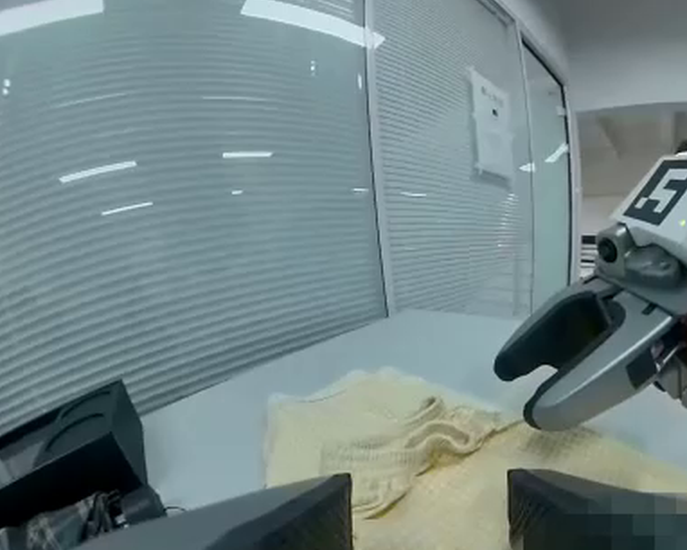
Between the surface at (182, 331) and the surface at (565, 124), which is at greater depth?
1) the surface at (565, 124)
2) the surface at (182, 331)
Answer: 1)
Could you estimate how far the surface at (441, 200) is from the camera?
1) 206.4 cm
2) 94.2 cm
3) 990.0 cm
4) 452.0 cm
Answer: 2)
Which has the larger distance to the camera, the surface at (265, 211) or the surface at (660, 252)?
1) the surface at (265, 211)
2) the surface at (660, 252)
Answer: 1)
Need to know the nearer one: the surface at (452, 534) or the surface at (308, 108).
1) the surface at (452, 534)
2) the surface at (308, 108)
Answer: 1)
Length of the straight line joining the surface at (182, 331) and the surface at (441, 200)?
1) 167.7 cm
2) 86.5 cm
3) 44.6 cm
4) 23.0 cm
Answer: 2)
